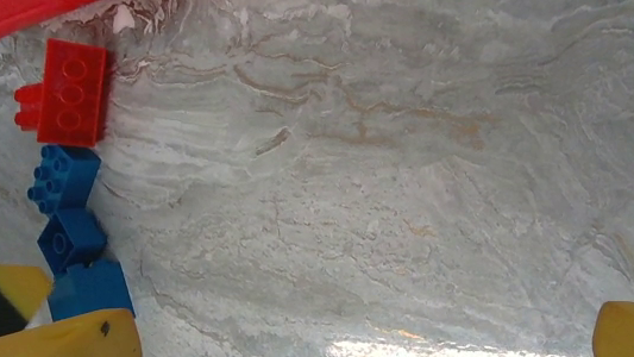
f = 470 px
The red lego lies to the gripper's left.
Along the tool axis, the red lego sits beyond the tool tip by 20.8 centimetres.
